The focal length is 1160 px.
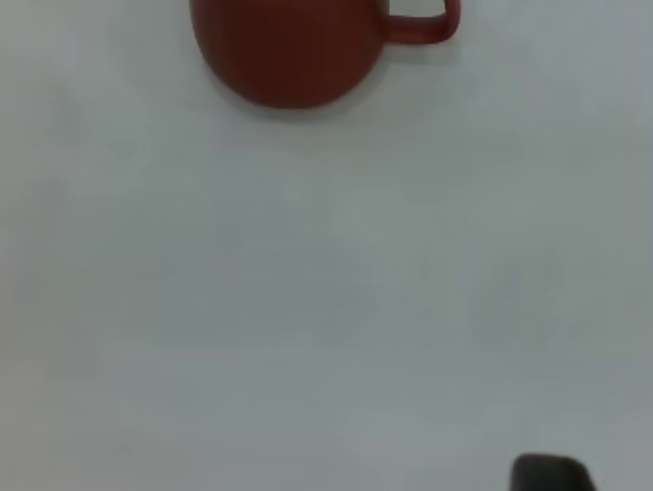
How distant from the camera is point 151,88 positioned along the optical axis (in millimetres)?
594

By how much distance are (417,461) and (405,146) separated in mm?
161

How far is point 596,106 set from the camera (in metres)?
0.59

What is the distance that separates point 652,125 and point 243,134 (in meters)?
0.20

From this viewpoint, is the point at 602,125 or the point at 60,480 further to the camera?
the point at 602,125

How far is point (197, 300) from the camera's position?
53.9 centimetres

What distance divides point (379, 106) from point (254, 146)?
67 mm

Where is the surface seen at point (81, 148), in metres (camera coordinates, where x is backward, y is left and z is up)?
(-0.578, 0.122, 0.048)

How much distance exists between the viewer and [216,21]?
527 mm

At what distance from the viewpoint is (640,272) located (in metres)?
0.54

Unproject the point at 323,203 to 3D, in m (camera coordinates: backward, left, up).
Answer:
(-0.562, 0.001, 0.020)

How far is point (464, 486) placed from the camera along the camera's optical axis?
497mm

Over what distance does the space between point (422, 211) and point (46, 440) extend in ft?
0.66

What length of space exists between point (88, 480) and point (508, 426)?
0.18 m

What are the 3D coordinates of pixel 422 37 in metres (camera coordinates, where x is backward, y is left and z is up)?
(-0.589, -0.049, 0.106)

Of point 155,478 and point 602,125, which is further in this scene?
point 602,125

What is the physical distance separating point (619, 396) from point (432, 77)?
0.621 ft

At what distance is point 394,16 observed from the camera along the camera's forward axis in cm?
59.2

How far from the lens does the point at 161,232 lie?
1.822ft

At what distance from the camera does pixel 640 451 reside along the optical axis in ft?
1.65
